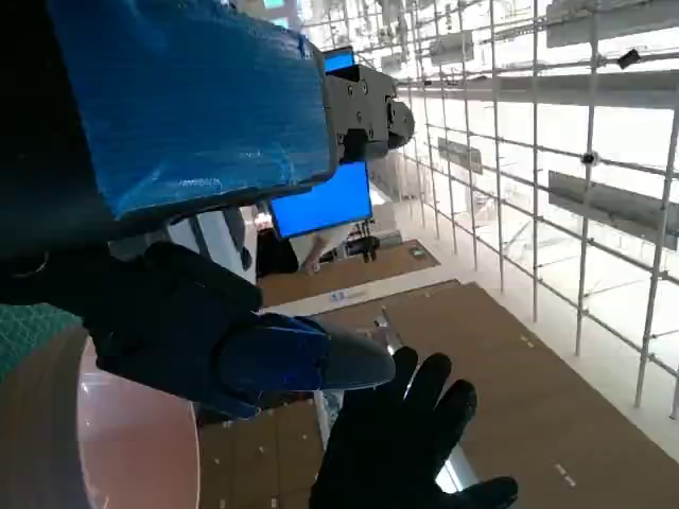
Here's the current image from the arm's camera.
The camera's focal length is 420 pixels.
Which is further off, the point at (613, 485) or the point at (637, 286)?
The point at (637, 286) is more distant.
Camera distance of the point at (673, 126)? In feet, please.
I'd estimate 7.6 ft.
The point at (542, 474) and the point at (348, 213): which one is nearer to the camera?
Closer: the point at (348, 213)
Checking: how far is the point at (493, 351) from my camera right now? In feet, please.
The point at (493, 351) sits about 9.7 ft away.
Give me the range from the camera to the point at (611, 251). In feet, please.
Its depth is about 9.5 ft.
